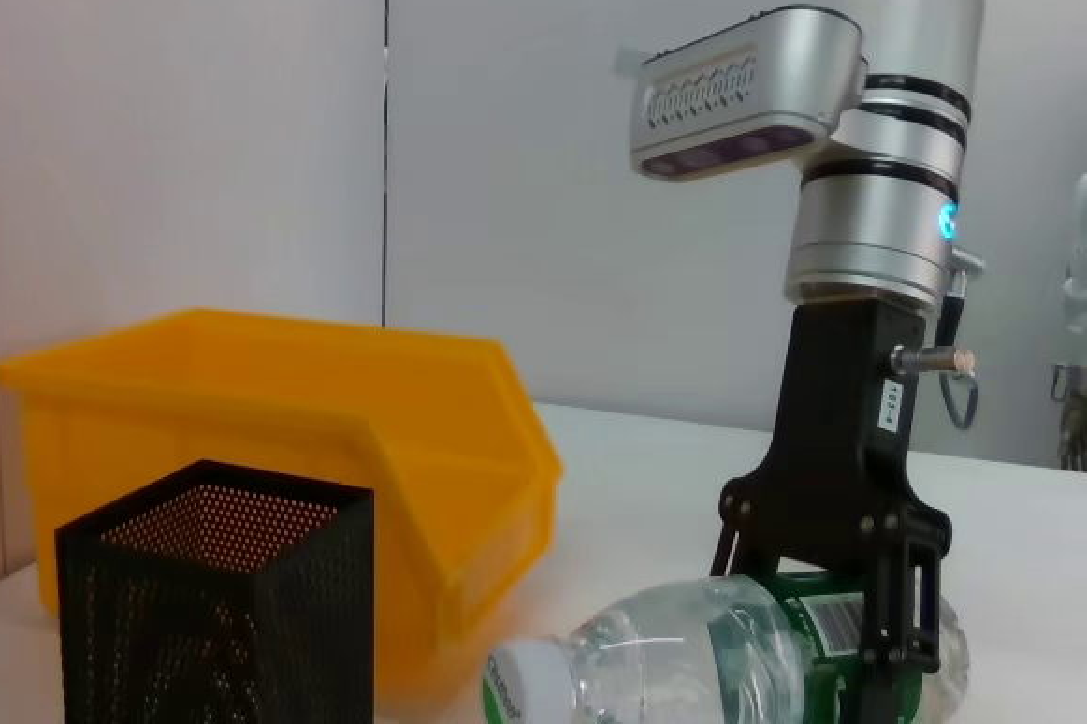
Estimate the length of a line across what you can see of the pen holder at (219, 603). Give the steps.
Real size ≈ 9.7 cm
Edge pixels: (60, 593), (373, 593)
Size in the image = 373 - 60 = 313 px
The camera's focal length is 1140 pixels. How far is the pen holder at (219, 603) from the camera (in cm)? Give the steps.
Distance from the camera = focal length · real size / size in the image = 1140 · 9.7 / 313 = 35.3 cm
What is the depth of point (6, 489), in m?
0.57
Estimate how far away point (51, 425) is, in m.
0.49
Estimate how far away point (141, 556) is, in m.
0.33
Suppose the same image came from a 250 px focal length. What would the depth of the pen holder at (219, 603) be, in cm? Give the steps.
Distance from the camera = focal length · real size / size in the image = 250 · 9.7 / 313 = 7.7 cm
